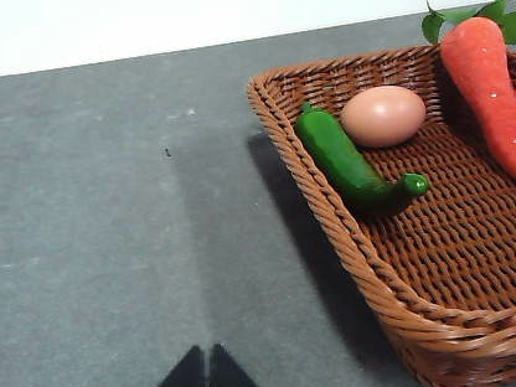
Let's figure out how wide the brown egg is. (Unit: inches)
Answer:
2.4 inches
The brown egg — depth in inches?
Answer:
16.1 inches
